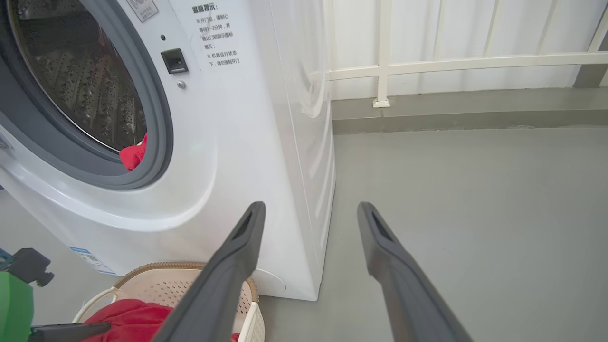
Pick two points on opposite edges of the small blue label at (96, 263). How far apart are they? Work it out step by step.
Physical span ≈ 10.8 cm
Edge pixels: (75, 247), (109, 274)
Span in pixels = √((109 - 75)² + (274 - 247)²) = 43 px
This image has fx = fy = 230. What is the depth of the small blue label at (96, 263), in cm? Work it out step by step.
Distance = focal length × physical span / span in pixels = 230 × 10.8 / 43 = 57.8 cm
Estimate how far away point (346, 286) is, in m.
0.508
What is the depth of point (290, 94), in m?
0.271
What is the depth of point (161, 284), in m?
0.473
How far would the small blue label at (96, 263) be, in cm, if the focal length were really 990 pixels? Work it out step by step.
Distance = focal length × physical span / span in pixels = 990 × 10.8 / 43 = 248.7 cm
